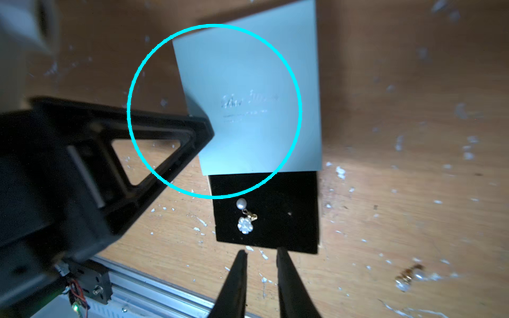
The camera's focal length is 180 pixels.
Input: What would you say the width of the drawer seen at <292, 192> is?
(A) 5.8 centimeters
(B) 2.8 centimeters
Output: (A) 5.8 centimeters
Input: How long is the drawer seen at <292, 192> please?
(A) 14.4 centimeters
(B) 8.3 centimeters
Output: (B) 8.3 centimeters
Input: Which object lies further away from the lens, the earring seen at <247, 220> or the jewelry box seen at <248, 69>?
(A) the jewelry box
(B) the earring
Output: (B) the earring
